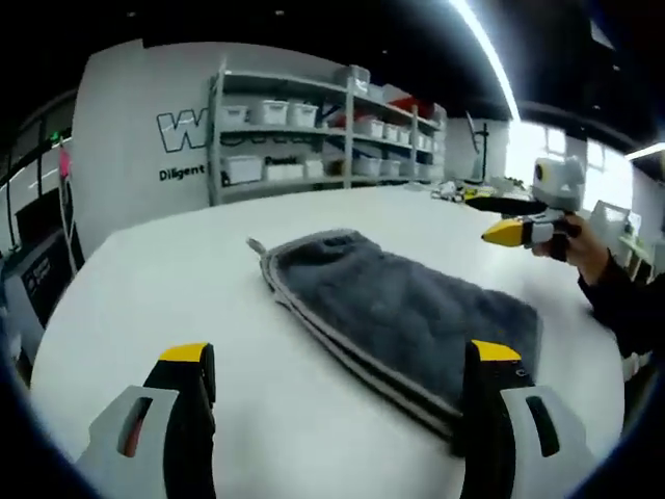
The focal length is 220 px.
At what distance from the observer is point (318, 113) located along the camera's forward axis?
2.671 metres

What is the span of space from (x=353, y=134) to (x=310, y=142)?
677 millimetres

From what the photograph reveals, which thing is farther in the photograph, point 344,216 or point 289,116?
point 289,116

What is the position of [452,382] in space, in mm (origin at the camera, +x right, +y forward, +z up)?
(81, 118, -93)

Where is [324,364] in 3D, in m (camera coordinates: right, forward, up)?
(-0.010, 0.171, -0.099)

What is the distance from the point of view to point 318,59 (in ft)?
7.730

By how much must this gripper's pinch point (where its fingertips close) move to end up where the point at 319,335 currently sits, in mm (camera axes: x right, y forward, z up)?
(-12, 64, -27)

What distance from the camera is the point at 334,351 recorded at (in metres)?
0.173

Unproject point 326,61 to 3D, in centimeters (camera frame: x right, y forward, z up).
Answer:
(-14.3, 245.1, 283.1)

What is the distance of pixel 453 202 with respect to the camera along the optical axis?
39.88 inches

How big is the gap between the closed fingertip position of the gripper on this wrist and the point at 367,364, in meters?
0.053

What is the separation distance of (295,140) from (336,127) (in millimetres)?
698

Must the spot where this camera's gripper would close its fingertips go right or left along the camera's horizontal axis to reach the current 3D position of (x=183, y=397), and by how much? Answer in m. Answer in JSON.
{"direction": "left", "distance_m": 0.061}

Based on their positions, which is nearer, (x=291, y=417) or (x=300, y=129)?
(x=291, y=417)

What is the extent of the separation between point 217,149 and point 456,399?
6.730ft

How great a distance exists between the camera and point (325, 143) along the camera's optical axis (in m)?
2.955

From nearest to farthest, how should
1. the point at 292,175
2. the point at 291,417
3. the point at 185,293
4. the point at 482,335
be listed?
the point at 291,417, the point at 482,335, the point at 185,293, the point at 292,175

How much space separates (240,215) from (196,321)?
19.68 inches

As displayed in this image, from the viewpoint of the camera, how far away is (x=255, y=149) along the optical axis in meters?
2.350

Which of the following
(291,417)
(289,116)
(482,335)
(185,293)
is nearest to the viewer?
(291,417)

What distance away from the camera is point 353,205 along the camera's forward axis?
30.67 inches

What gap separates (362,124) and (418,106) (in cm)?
228.1

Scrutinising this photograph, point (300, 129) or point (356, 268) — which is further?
point (300, 129)

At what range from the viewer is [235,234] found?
1.562ft

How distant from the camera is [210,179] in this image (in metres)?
2.123

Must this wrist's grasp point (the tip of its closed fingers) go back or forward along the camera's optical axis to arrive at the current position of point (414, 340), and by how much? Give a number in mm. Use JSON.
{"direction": "forward", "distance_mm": 35}

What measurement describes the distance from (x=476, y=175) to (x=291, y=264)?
217.8cm
